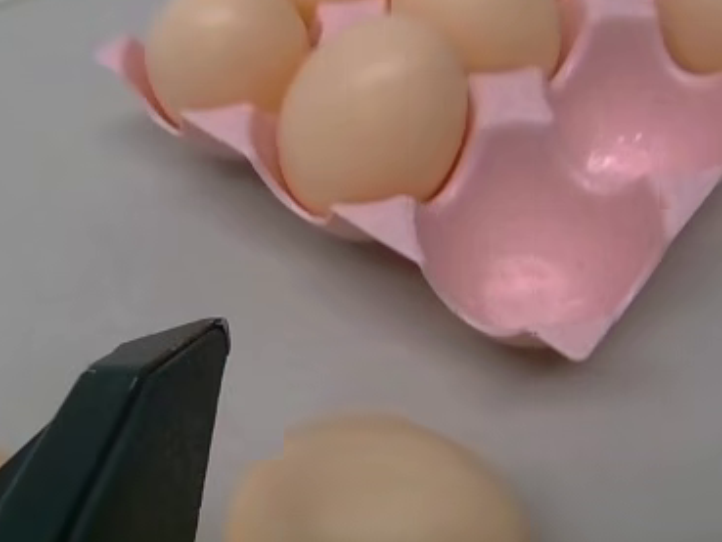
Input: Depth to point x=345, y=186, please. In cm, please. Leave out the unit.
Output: 16.1
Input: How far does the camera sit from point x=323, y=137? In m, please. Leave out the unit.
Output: 0.160
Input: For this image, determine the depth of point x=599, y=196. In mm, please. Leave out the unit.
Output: 167
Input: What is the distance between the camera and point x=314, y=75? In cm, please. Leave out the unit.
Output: 16.5
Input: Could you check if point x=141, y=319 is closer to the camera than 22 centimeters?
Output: Yes
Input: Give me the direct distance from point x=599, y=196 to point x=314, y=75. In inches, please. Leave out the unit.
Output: 2.6
